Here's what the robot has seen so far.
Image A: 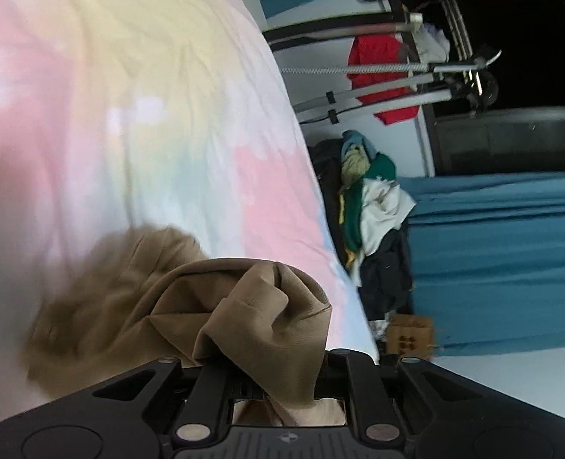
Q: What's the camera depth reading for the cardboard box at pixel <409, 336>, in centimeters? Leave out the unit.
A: 178
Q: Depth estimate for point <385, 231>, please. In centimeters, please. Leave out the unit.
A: 127
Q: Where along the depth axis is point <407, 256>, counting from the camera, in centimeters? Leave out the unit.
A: 139
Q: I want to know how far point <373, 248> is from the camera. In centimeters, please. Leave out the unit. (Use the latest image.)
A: 126
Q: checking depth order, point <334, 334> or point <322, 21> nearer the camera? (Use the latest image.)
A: point <334, 334>
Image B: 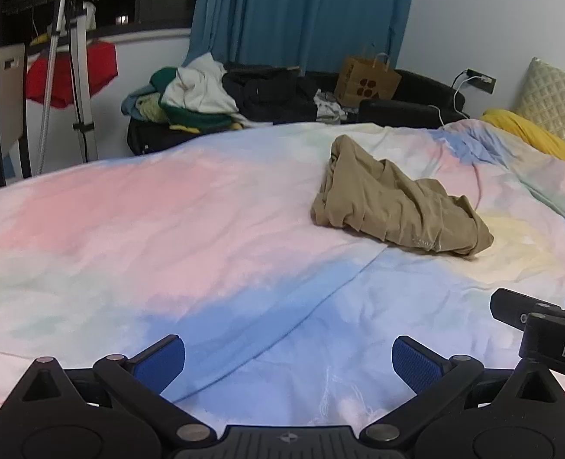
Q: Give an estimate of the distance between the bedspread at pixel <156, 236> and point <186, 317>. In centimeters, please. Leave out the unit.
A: 14
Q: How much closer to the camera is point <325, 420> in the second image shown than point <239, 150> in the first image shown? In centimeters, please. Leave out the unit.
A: 14
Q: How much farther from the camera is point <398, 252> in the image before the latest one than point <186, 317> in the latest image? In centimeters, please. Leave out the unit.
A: 105
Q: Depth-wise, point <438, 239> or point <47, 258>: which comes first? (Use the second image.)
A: point <47, 258>
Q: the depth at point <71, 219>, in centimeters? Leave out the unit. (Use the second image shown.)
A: 41
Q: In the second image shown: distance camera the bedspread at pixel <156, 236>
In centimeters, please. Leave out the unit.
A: 41
